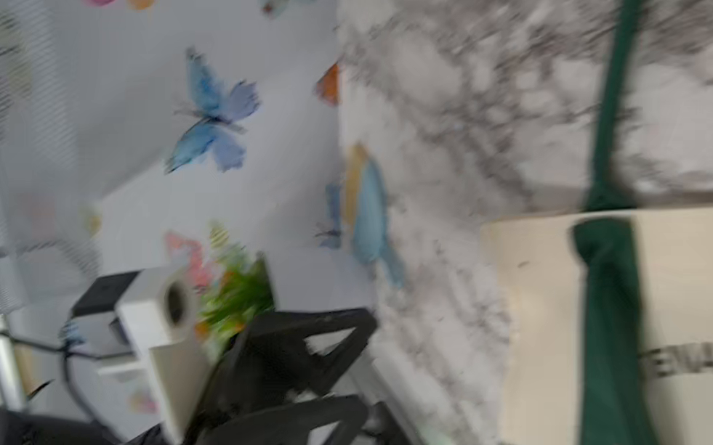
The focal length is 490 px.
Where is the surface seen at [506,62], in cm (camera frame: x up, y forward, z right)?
(9.8, 31.0, 10.0)

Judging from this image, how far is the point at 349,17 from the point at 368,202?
18.6cm

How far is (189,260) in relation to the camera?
68.9cm

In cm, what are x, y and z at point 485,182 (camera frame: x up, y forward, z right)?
(2.7, 34.7, 9.6)

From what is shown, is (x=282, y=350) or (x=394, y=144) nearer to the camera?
(x=282, y=350)

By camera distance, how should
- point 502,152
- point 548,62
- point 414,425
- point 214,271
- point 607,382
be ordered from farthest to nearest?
1. point 214,271
2. point 414,425
3. point 502,152
4. point 548,62
5. point 607,382

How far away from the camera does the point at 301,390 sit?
31.0 centimetres

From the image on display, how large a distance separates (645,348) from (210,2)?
564mm

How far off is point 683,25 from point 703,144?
5.0 centimetres

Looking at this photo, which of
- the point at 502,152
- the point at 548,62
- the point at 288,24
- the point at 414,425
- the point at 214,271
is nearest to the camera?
the point at 548,62

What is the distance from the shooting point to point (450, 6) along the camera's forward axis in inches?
14.22

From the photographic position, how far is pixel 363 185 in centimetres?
54.8

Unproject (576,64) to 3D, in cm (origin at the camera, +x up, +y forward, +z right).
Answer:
(8.2, 25.5, 12.2)

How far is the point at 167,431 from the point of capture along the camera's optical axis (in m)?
0.28

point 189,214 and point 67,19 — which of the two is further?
point 189,214

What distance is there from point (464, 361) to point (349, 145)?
0.918 feet

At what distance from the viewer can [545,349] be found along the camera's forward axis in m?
0.30

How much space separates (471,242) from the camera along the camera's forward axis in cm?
37.5

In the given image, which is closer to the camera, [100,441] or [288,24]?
[100,441]

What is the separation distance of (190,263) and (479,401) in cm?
44.5

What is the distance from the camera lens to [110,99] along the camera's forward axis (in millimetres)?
599

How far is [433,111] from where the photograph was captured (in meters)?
0.40

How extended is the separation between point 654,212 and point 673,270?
2.8 cm
